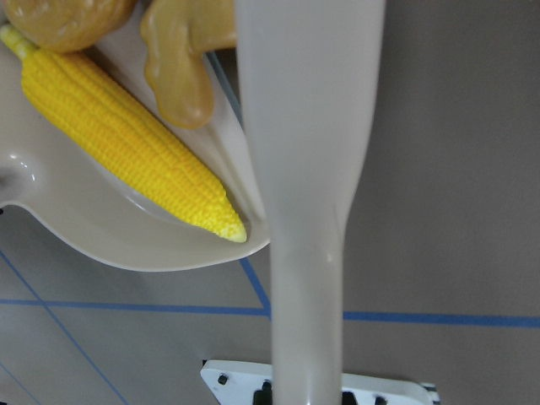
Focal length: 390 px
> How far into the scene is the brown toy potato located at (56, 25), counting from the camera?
0.222 metres
